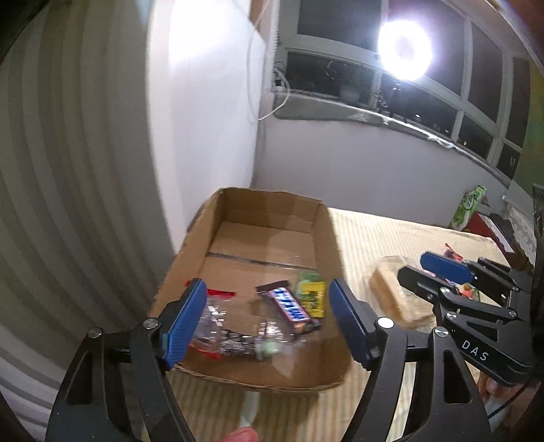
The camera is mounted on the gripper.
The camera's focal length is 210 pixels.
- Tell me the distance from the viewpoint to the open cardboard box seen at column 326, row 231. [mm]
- That's 270 mm.
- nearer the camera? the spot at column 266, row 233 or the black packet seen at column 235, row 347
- The black packet seen at column 235, row 347.
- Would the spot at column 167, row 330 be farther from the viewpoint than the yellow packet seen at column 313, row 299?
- Nope
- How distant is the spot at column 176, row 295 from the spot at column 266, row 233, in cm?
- It's about 17.3 cm.
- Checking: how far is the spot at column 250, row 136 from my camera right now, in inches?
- The depth is 23.3 in.
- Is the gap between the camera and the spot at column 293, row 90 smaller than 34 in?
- Nope
